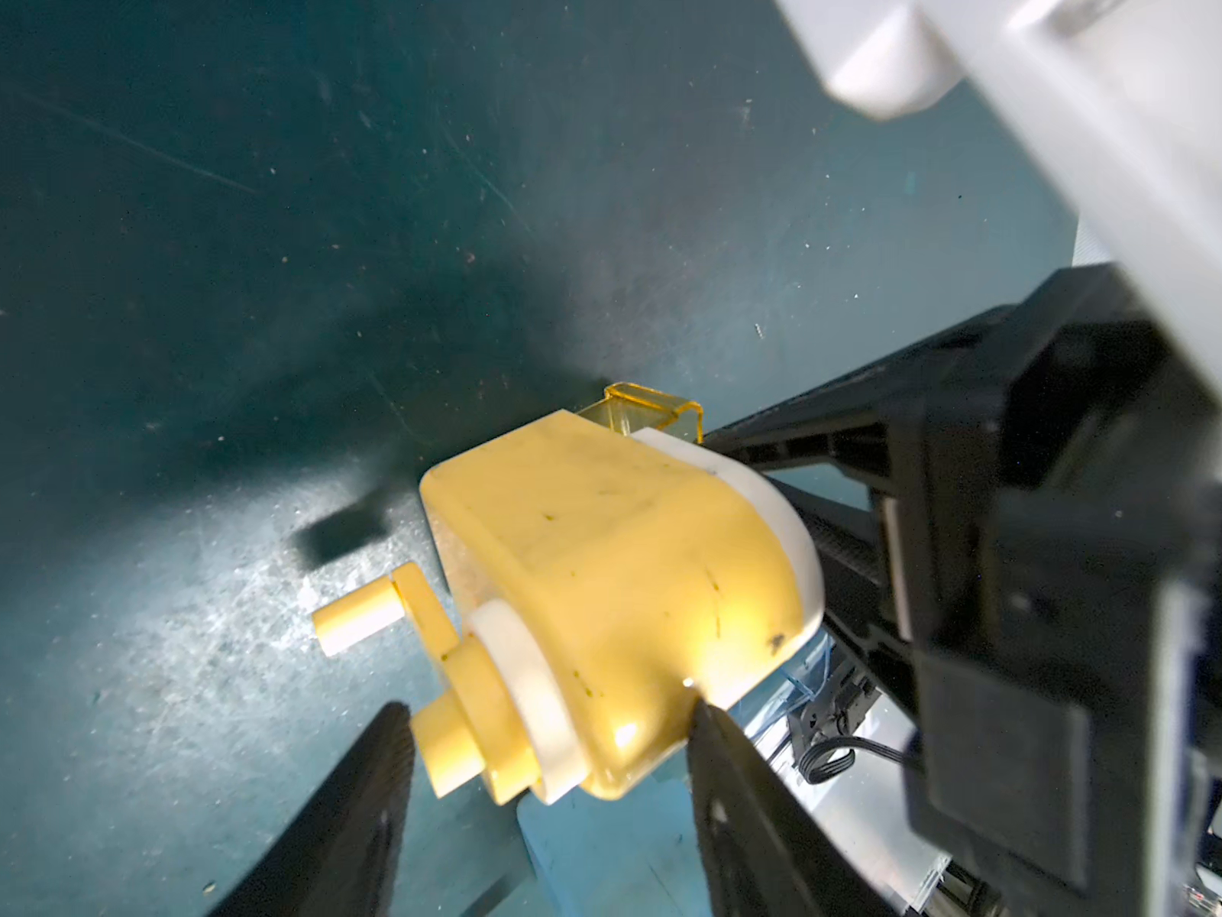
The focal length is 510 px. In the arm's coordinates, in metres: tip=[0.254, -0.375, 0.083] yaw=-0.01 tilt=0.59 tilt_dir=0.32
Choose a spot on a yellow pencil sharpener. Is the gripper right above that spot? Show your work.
Yellow pencil sharpener: at (620, 555)
Going straight down, the gripper lands at: (554, 737)
Error right in the picture ≈ 0.014 m
Error up in the picture ≈ 0.031 m
Picture right, in the arm's axes = (cos(yaw), sin(yaw)) = (cos(-0.01), sin(-0.01)) = (1.000, -0.010)
Picture up, in the arm's axes = (-sin(yaw), cos(yaw)) = (0.010, 1.000)
Move = error right · picture right + error up · picture up = 0.014 · (1.000, -0.010) + 0.031 · (0.010, 1.000) = (0.014, 0.031) m
New position = tip + move = (0.254, -0.375) + (0.014, 0.031) = (0.268, -0.344) m
Distance to move = √(0.014² + 0.031²) = 0.034 m
Lined up (within 0.02 m)? 0.034 ≥ 0.02, so no
